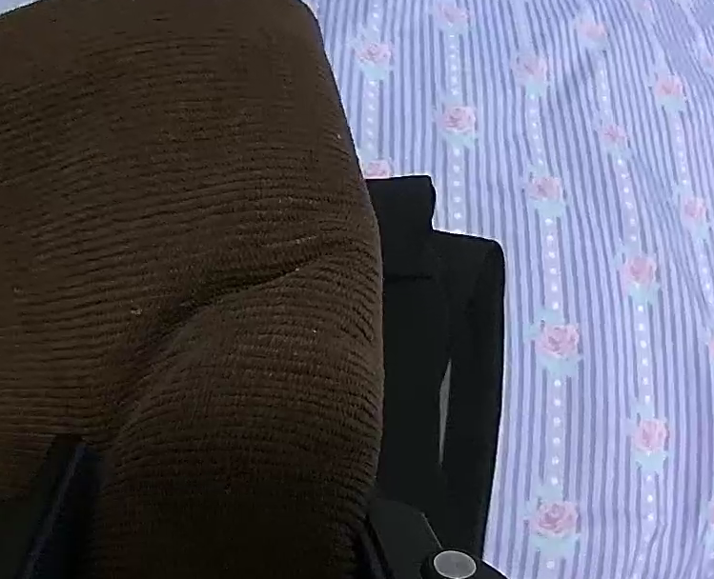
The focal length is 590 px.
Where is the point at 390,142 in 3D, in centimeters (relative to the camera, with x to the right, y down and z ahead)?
(2.2, -8.8, 34.9)

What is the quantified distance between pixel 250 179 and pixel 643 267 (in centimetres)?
27.9

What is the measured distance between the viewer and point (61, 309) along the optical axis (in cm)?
11.5

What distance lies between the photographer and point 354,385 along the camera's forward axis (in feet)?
0.313

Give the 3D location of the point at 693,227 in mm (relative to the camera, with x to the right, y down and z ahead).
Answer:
(215, -38, 325)

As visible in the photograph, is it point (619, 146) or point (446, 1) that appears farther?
point (446, 1)

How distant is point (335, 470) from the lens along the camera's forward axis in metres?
0.089

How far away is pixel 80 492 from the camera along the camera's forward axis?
89 mm

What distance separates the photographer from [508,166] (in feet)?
1.122

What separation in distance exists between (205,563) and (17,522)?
0.030 meters

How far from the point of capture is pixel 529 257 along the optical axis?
0.320 m

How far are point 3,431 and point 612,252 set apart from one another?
1.028ft

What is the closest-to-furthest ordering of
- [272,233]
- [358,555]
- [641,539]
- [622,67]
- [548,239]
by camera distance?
[358,555], [272,233], [641,539], [548,239], [622,67]

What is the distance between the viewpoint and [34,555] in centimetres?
6.8

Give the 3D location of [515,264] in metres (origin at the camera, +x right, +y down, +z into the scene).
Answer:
(0.089, -0.014, 0.319)

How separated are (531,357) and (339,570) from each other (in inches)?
9.19

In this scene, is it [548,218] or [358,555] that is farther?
[548,218]

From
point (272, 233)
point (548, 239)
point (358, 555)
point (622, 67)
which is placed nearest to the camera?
point (358, 555)

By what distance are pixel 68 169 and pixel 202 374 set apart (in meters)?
0.063

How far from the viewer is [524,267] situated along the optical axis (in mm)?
318

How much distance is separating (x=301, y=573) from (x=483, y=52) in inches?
14.48

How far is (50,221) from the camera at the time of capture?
0.387ft

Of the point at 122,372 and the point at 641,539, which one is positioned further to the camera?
the point at 641,539
